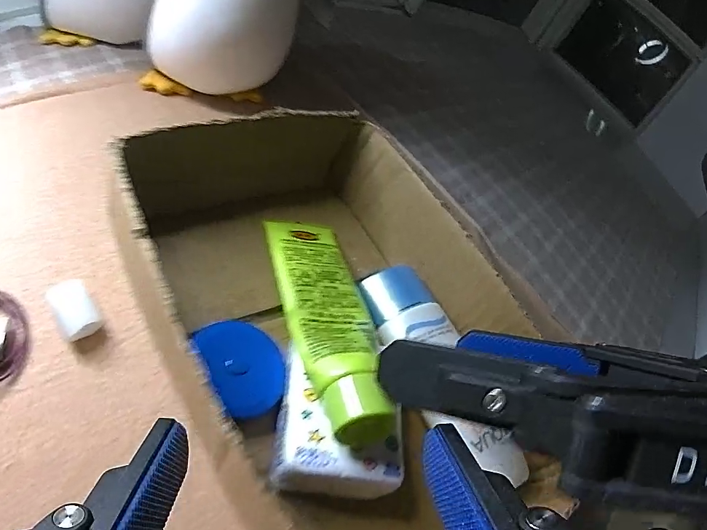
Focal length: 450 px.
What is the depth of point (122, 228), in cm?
20.0
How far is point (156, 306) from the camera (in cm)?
18.1
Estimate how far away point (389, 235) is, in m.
0.288
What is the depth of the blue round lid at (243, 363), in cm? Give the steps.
Physical span ≈ 4.9 cm
Edge pixels: (222, 321), (268, 411)
Span in pixels = √((268 − 222)² + (411 − 321)²) = 101 px
Depth = focal length × physical span ÷ span in pixels = 450 × 4.9 ÷ 101 = 21.8 cm
